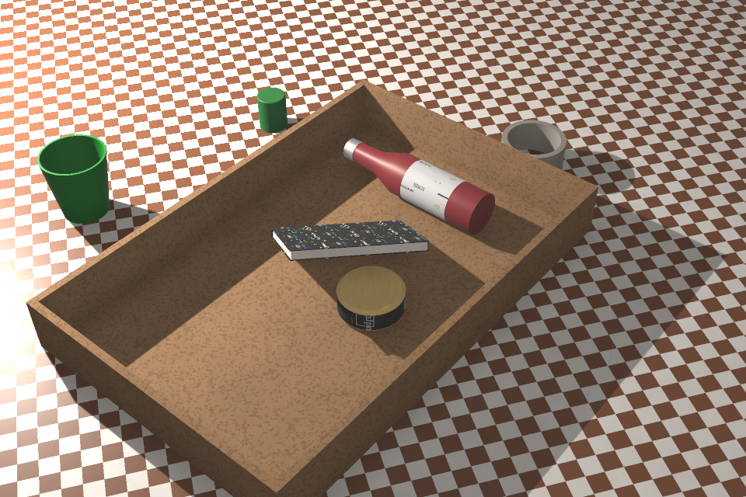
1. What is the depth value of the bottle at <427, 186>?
1.31 metres
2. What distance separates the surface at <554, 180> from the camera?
1.31 metres
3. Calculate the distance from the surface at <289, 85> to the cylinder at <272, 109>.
0.14 metres
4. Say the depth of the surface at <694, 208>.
1.36 metres
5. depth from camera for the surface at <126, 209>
1.37 metres
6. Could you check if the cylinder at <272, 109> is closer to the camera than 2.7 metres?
yes
